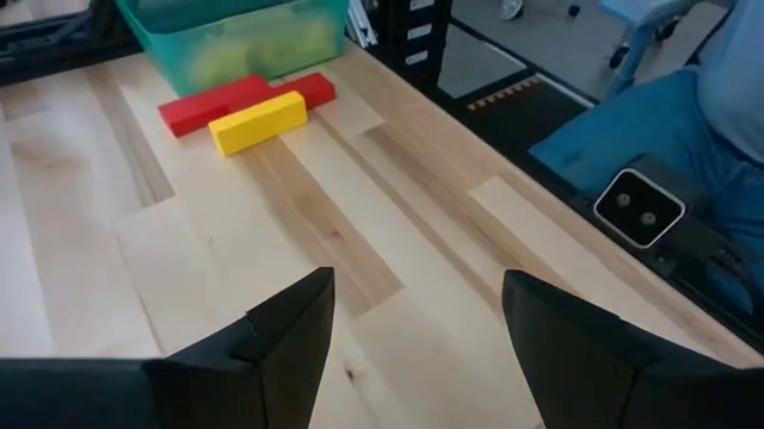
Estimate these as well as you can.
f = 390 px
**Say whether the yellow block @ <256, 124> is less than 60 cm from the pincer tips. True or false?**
true

